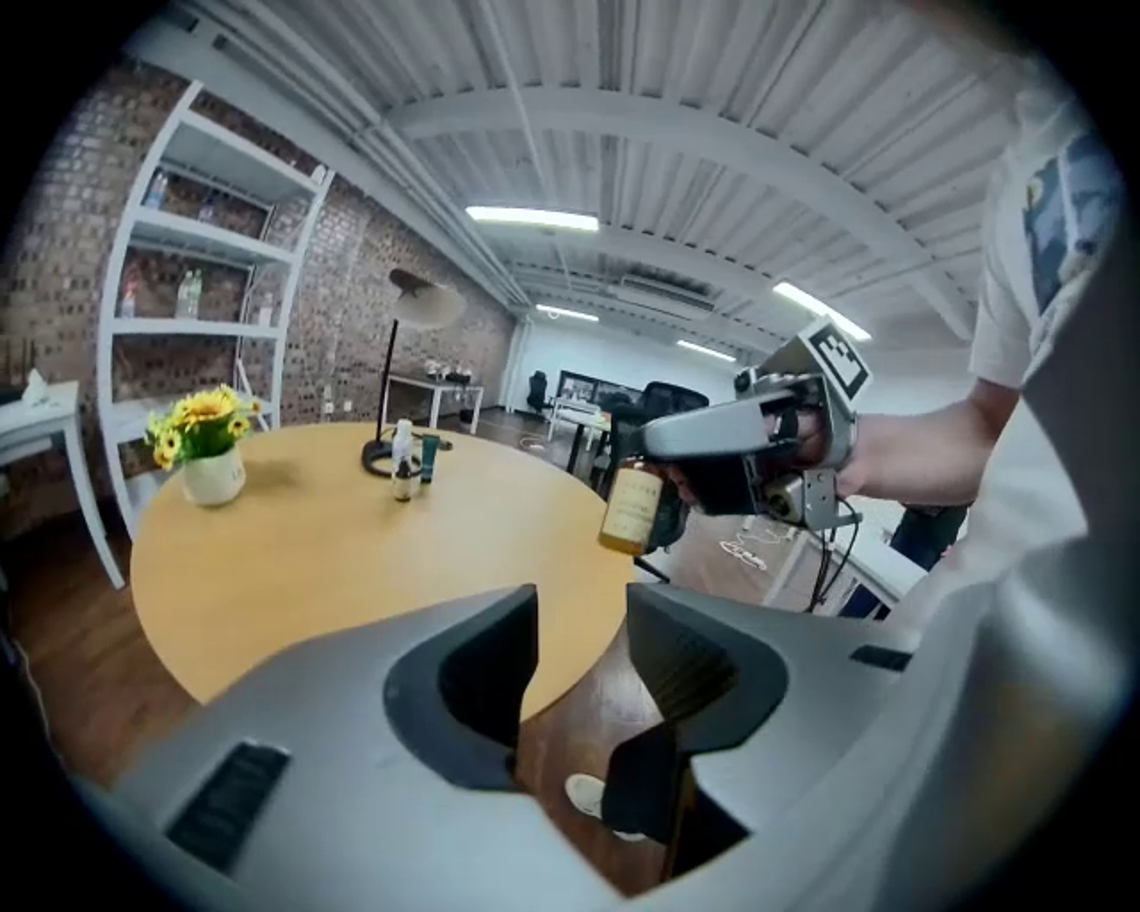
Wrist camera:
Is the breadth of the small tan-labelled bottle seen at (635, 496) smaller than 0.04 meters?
Yes
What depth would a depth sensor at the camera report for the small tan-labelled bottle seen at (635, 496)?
Around 0.148 meters.
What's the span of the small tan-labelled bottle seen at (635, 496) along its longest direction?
Around 0.052 meters, longest side.
